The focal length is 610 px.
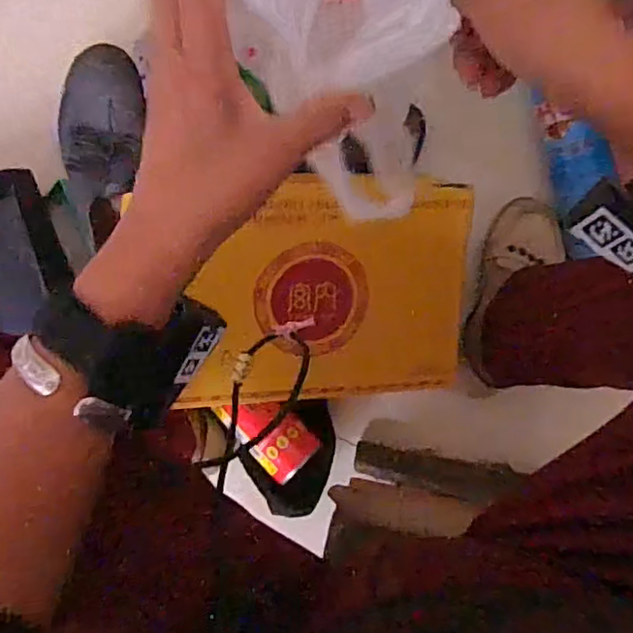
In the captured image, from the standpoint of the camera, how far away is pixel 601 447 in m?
0.426

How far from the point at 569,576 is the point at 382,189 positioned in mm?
278

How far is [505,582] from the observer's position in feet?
1.433

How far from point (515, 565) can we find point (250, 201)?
0.316 metres

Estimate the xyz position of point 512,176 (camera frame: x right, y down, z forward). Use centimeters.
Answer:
(21.8, -15.8, 69.2)

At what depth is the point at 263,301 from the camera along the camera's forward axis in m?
0.557

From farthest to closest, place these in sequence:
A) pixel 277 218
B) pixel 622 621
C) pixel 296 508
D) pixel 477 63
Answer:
pixel 296 508
pixel 277 218
pixel 622 621
pixel 477 63

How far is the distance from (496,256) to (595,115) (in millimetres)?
379

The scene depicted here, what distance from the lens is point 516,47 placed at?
0.317 meters

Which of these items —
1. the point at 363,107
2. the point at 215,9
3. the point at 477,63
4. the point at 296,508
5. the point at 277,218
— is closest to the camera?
the point at 215,9

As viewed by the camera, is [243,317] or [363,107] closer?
[363,107]

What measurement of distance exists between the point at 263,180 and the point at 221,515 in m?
0.257

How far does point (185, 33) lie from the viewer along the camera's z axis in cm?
26.2

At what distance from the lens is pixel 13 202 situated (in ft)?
2.310

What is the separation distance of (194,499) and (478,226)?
0.456m

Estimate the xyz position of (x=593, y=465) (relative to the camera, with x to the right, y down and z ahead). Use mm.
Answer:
(182, 97, 427)

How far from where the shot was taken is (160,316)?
0.271 meters

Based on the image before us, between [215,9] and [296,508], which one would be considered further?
[296,508]

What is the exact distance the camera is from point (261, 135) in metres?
0.281

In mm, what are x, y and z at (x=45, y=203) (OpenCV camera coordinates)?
(-343, -143, 736)

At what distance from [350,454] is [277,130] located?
20.14 inches

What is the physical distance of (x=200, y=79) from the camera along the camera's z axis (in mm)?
266

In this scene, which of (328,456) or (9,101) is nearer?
(328,456)
